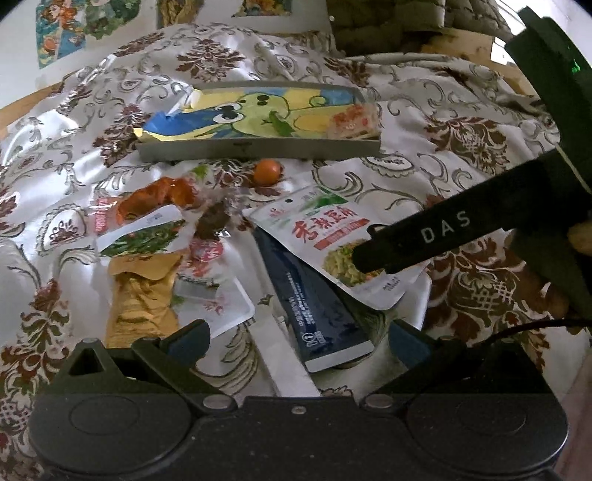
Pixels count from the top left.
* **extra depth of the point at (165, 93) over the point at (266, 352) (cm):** 29.5
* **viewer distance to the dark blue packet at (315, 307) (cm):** 18.3
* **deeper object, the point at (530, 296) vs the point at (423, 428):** point at (530, 296)
